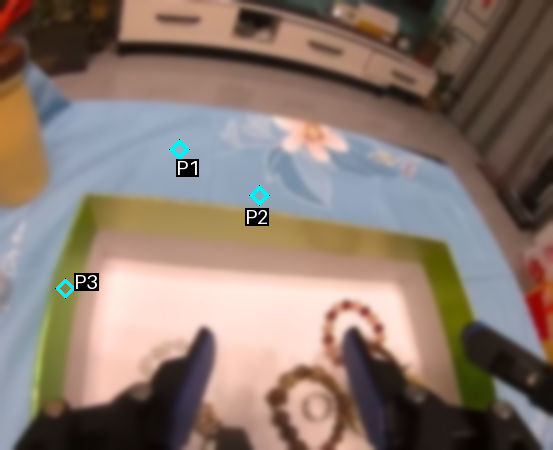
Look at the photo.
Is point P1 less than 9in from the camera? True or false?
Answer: False.
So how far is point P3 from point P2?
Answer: ~8.2in.
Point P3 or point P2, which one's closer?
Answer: Point P3.
